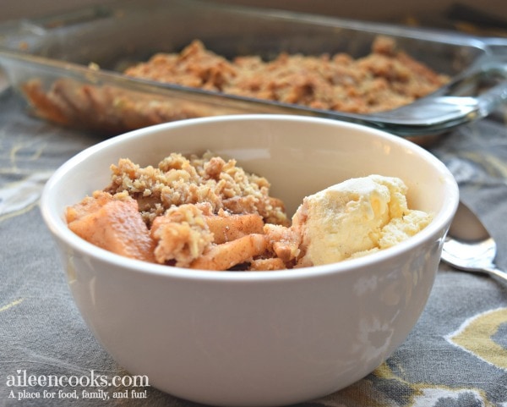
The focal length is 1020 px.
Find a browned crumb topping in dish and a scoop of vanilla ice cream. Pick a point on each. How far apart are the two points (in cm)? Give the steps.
Browned crumb topping in dish: pixel (302, 77), depth ≈ 61.7 cm
Scoop of vanilla ice cream: pixel (355, 220), depth ≈ 36.1 cm
Offset across the image ≈ 8.3 cm
Depth offset = 61.7 - 36.1 = 25.6 cm
Straight-line distance = √(offset across the image² + depth offset²) = √(8.3² + 25.6²) = 26.9 cm
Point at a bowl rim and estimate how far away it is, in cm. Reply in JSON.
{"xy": [243, 276], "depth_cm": 31.0}
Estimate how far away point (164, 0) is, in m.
0.762
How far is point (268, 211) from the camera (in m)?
0.408
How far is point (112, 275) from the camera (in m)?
0.320
